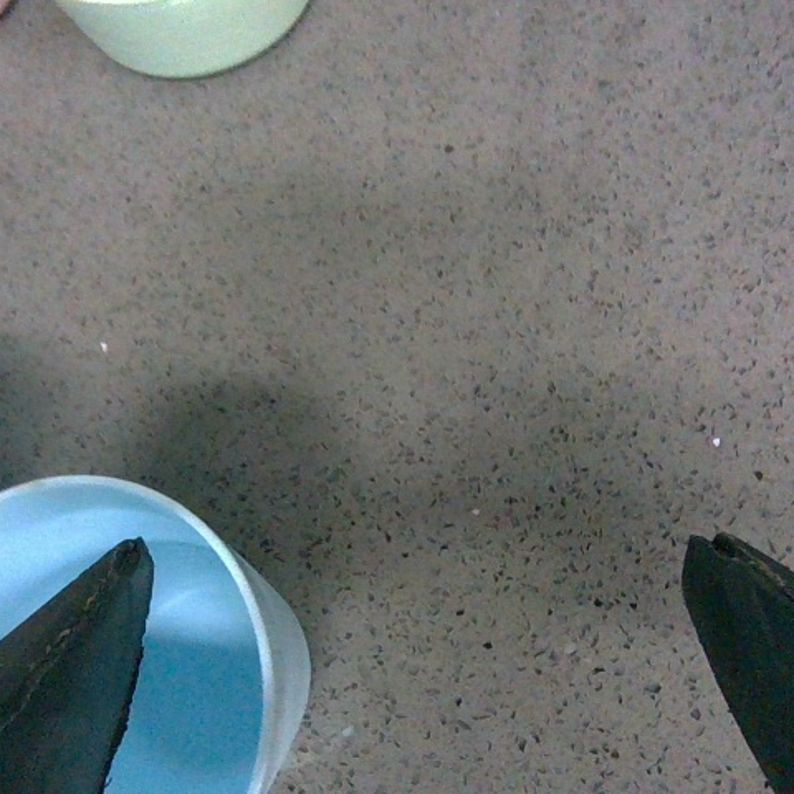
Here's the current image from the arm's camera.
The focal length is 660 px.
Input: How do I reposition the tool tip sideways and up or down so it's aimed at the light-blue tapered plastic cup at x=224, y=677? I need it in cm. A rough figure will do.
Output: 4 cm to the left, 9 cm down
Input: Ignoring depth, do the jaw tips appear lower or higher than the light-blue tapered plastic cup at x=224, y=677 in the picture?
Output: higher
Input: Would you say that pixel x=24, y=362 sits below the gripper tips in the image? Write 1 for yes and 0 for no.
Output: 0
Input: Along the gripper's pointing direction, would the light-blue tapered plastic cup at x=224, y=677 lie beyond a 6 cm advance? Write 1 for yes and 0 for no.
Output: 0
